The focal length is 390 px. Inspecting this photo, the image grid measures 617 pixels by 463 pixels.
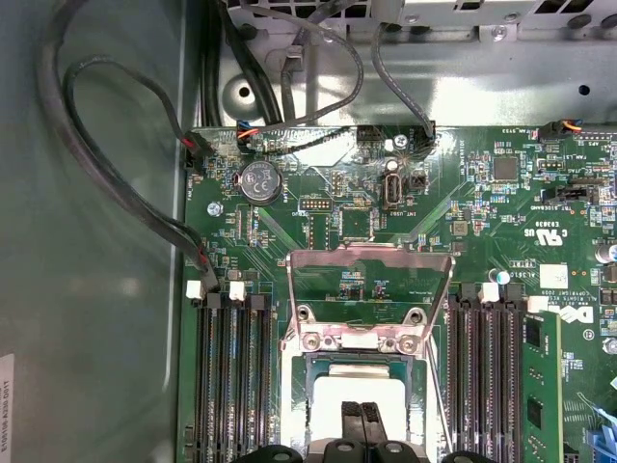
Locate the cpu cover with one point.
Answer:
[372,255]

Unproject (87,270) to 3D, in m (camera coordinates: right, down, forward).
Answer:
(-0.073, 0.012, 0.125)

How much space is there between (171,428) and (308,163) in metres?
0.149

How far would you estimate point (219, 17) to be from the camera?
8.63 inches

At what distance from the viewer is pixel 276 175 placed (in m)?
0.190

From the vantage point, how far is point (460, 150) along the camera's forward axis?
0.191 meters

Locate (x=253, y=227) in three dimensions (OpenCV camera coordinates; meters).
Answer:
(-0.028, -0.004, 0.195)

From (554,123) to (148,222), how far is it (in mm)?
180

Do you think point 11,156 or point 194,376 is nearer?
point 11,156

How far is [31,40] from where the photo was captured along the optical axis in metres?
0.100

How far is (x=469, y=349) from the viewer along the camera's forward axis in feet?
0.593

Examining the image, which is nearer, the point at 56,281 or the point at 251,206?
the point at 56,281

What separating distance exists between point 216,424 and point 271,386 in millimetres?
33

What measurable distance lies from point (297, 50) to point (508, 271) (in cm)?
16.1

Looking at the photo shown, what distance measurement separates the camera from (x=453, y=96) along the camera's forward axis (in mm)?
206

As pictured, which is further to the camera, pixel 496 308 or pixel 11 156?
pixel 496 308

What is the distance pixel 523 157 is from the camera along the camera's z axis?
0.188m

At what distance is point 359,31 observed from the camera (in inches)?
8.43
